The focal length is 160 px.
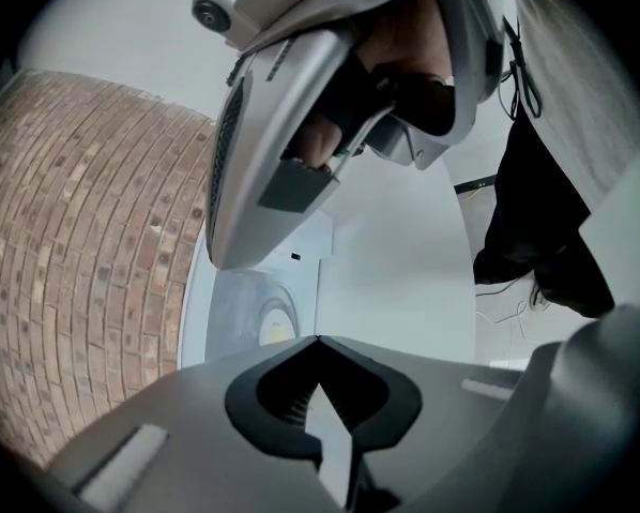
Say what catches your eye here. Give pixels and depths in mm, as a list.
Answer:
- door (397, 278): 242 mm

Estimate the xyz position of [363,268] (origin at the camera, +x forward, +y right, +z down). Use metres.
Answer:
(0.290, 0.080, 0.022)

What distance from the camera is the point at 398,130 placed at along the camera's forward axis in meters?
0.08

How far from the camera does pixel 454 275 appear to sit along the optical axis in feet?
0.61

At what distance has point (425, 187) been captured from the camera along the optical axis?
244mm

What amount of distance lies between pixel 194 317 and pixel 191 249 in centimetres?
36.4

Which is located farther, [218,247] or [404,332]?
[404,332]

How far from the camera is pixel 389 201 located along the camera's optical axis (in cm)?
29.0

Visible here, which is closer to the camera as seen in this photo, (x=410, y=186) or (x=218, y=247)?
(x=218, y=247)

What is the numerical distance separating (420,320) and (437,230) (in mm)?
139

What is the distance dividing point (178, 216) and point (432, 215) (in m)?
0.66

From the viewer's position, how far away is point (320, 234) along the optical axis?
33.9 centimetres

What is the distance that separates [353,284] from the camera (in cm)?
29.5

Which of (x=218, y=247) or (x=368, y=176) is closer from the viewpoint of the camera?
(x=218, y=247)

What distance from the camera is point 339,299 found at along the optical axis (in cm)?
30.5

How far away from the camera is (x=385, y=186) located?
0.30 m

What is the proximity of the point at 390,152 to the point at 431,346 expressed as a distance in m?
0.24

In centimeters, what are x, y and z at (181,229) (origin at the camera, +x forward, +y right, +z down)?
(41.5, -43.2, -8.6)
